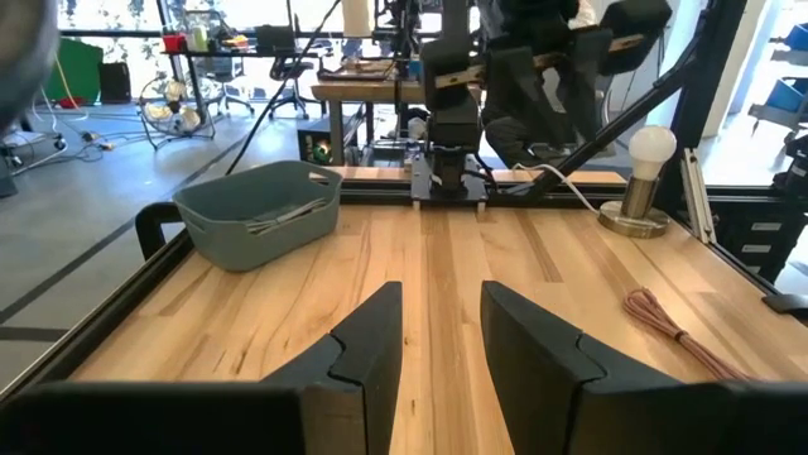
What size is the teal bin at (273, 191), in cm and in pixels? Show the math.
Real span ≈ 20.4 cm
Edges: (191, 236), (339, 193)
Apparent span = √((339 - 191)² + (236 - 193)²) = 154 px
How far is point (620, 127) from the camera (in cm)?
62.8
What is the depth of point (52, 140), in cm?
342.9
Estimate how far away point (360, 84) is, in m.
1.818
